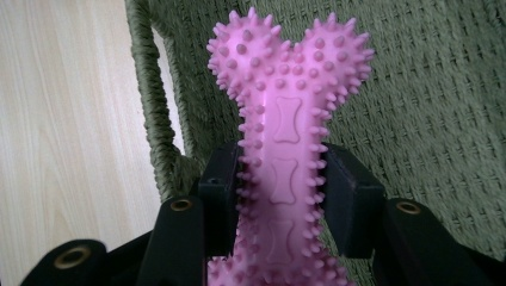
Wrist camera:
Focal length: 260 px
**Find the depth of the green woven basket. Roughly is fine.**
Roughly 21 centimeters.

